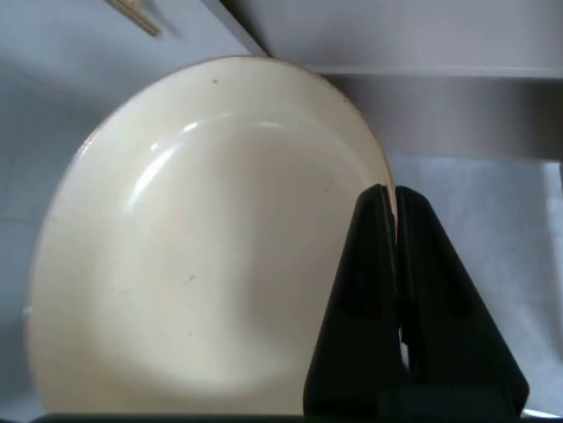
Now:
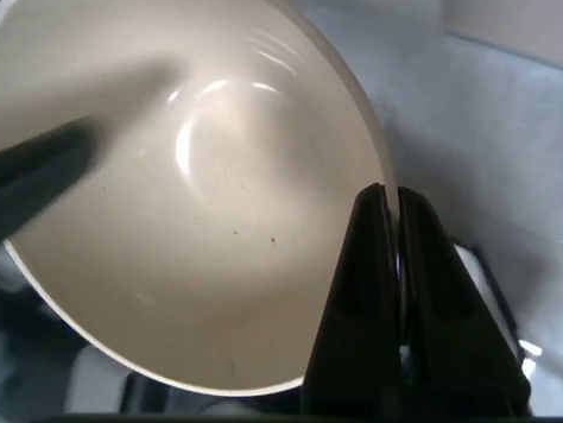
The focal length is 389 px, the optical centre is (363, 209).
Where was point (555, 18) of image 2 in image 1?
[425, 123]
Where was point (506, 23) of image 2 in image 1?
[392, 133]
